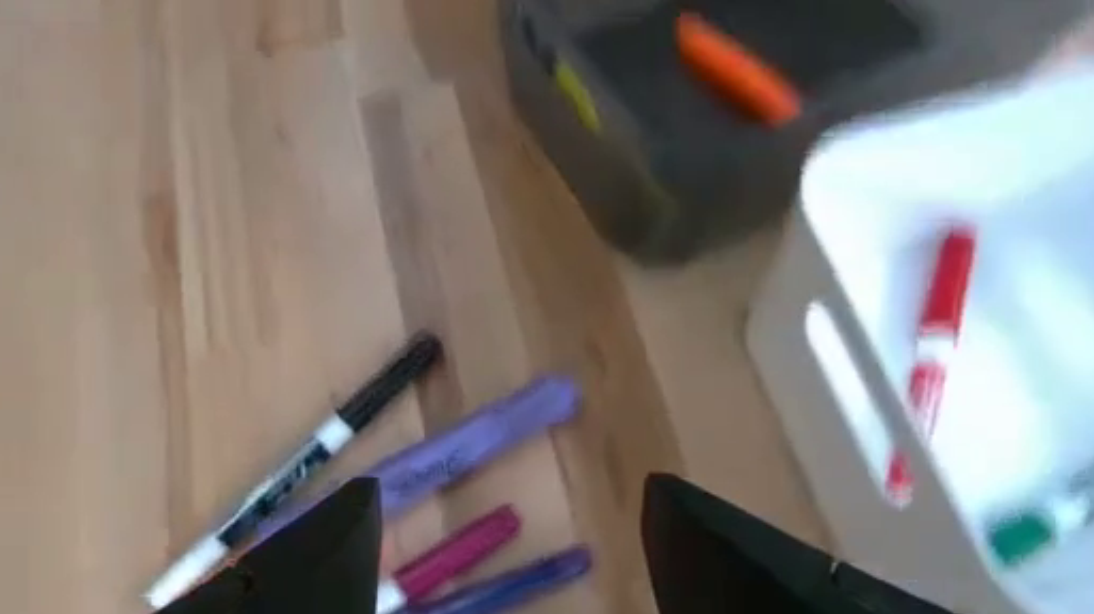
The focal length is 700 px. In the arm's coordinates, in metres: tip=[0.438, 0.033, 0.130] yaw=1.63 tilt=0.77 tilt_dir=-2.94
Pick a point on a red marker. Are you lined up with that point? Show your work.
Red marker: at (941, 318)
Going straight down, the gripper lands at: (543, 596)
Offset right in the picture ≈ 0.144 m
Offset up in the picture ≈ 0.091 m
Picture right, in the arm's axes = (cos(yaw), sin(yaw)) = (cos(1.63), sin(1.63)) = (-0.059, 0.998)
Picture up, in the arm's axes = (-sin(yaw), cos(yaw)) = (-0.998, -0.059)
Move = offset right × picture right + offset up × picture up = 0.144 × (-0.059, 0.998) + 0.091 × (-0.998, -0.059) = (-0.099, 0.138) m
New position = tip + move = (0.438, 0.033) + (-0.099, 0.138) = (0.339, 0.171) m
Length of the move = √((-0.099)² + 0.138²) = 0.170 m
Lined up (within 0.02 m)? 0.170 ≥ 0.02, so no
